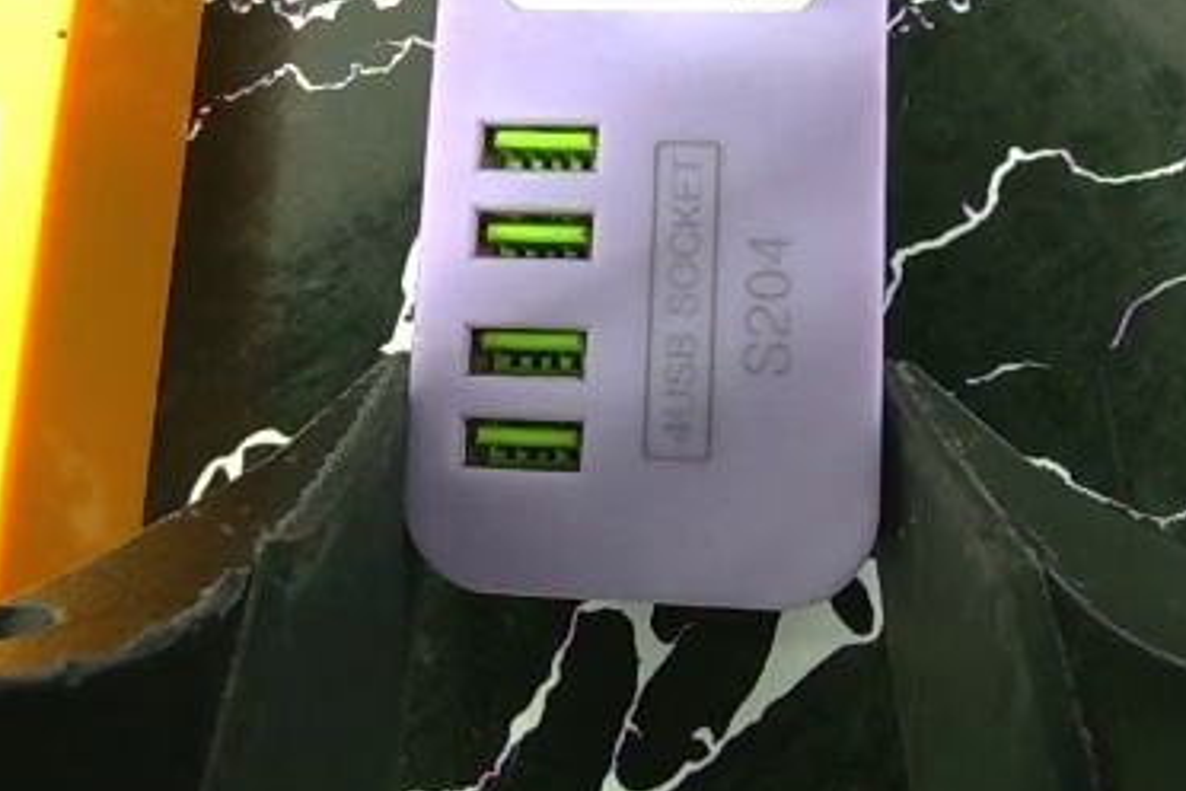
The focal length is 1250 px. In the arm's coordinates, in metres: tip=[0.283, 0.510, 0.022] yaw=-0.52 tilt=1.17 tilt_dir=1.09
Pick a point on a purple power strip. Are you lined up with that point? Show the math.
Purple power strip: pixel (722, 486)
Where the gripper would land, going straight down: (651, 393)
Gap right in the image: about 0.010 m
Gap up in the image: about -0.014 m
Image right, in the arm's axes = (cos(yaw), sin(yaw)) = (cos(-0.52), sin(-0.52)) = (0.868, -0.497)
Image up, in the arm's axes = (-sin(yaw), cos(yaw)) = (0.497, 0.868)
Move = gap right * image right + gap up * image up = 0.010 * (0.868, -0.497) + (-0.014) * (0.497, 0.868) = (0.002, -0.017) m
New position = tip + move = (0.283, 0.510) + (0.002, -0.017) = (0.285, 0.493) m
Length of the move = sqrt(0.002^2 + (-0.017)^2) = 0.017 m
Lined up (within 0.02 m)? 0.017 < 0.02, so yes
